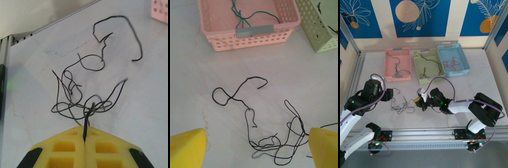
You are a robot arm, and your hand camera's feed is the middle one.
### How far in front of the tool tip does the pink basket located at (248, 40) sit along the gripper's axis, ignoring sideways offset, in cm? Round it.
The pink basket located at (248, 40) is 26cm ahead.

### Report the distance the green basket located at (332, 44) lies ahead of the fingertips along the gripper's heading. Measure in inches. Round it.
Still 11in.

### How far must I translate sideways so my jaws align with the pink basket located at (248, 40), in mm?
About 20mm left.

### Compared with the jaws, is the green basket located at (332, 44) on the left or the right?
Going by the photo, right.

